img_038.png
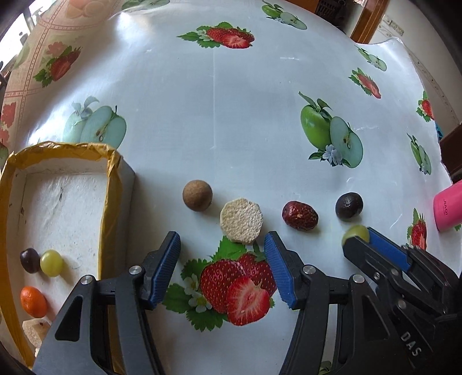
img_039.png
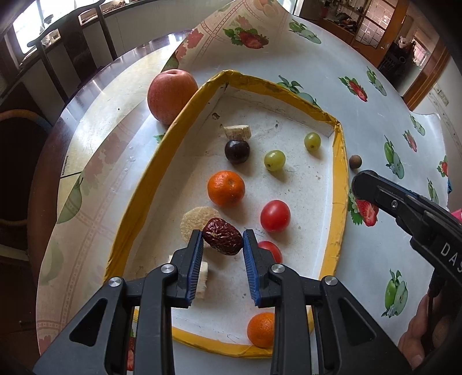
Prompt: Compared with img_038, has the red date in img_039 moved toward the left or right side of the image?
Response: left

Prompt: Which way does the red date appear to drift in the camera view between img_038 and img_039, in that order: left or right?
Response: left

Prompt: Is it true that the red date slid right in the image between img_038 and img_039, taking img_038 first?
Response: no

